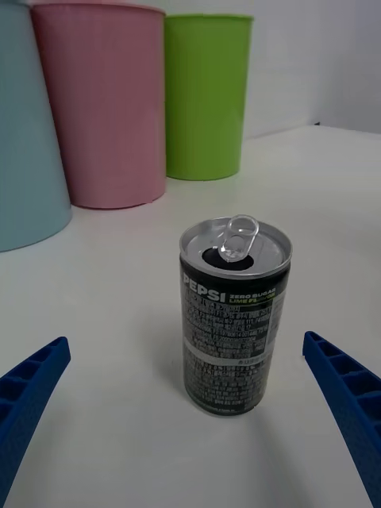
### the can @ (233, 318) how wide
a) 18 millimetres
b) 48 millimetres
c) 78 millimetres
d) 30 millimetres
b

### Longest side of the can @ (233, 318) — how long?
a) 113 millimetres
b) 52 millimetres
a

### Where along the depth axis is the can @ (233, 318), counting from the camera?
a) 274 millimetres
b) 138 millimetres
b

